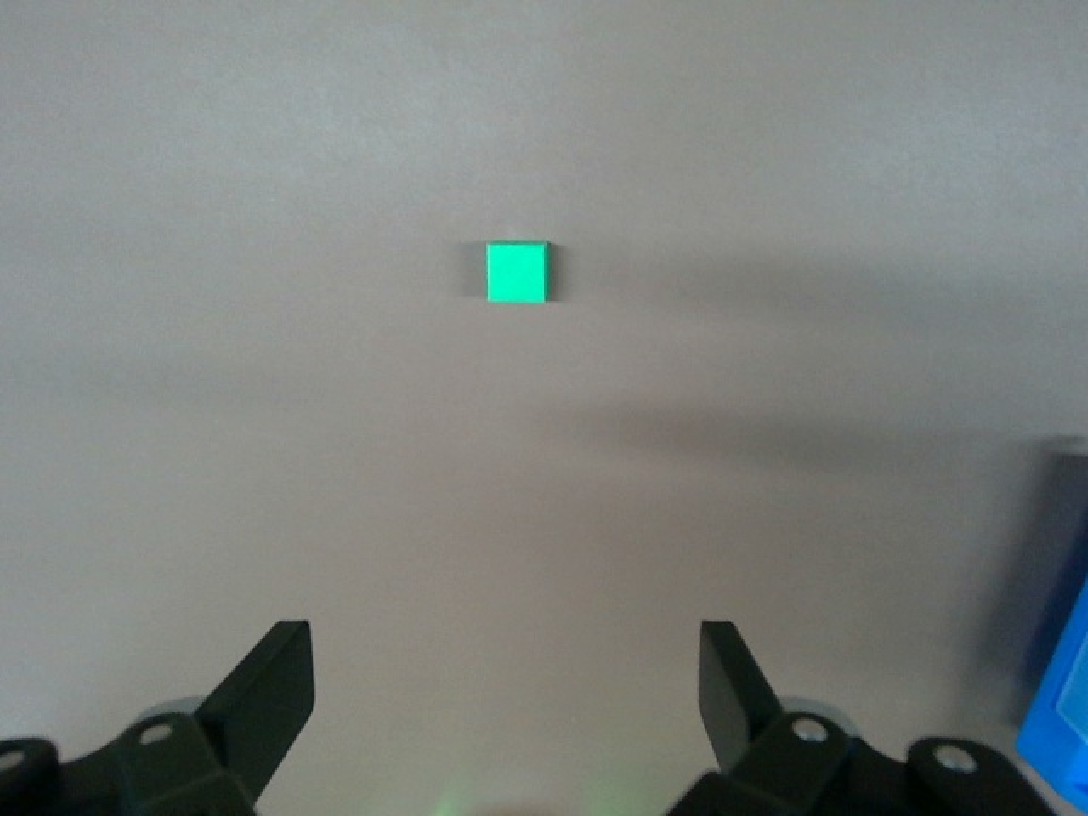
Question: Hey, how wide's the green cube in centimeters? Round it. Just the number.
Answer: 3

Question: What depth does the camera see the green cube at in centimeters? Round it. Just the number.
Answer: 39

